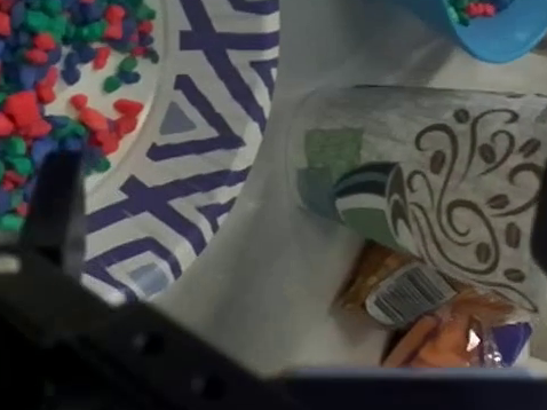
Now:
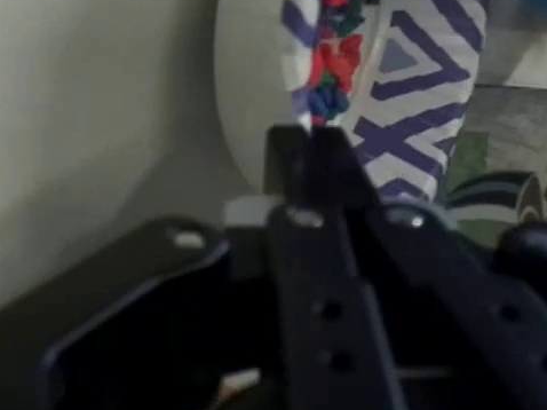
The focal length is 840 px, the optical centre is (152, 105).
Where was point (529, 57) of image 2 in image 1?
[450, 60]
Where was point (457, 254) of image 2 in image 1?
on the gripper
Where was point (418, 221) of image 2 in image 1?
on the gripper
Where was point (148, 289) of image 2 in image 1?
on the gripper
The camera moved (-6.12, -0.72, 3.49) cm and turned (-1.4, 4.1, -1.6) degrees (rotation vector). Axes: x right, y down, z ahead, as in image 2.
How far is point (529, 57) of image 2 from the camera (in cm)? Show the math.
Same point in image 1: (450, 60)
Lens distortion: small
Without the rotation = (450, 60) rotated by (1.4, -4.1, 1.6) degrees = (386, 48)
Shift in x = 386 − 529 = -143 px
Pixels from centre = 386 − 152 = 234 px
Depth = (focal length × move right − pixels from centre × move ahead) ÷ shift = (840 × (-6.12) − 234 × 3.49) ÷ (-143) = (-5140.8 − 816.66) ÷ (-143) = -5957.46 ÷ (-143) = 41.7 cm
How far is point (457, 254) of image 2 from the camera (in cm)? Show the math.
Same point in image 1: it moves with the camera, so can't triangulate
Depth ≈ 11.7 cm
